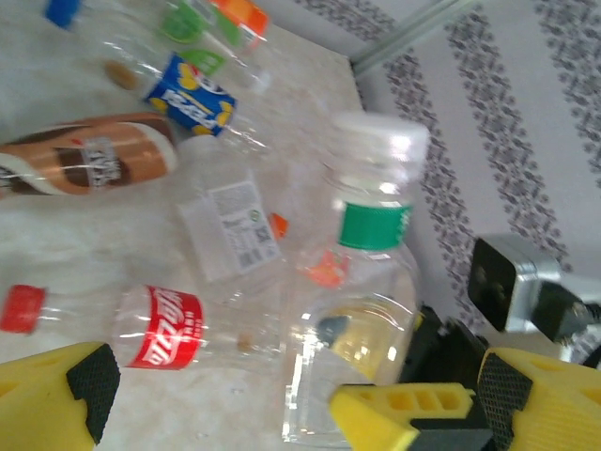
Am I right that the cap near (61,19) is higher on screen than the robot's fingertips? Yes.
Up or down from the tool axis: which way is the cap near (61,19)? It's up in the gripper's frame.
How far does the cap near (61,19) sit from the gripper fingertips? The cap near (61,19) is 35.0 cm away.
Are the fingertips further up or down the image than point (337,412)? In the image, the fingertips appear further up.
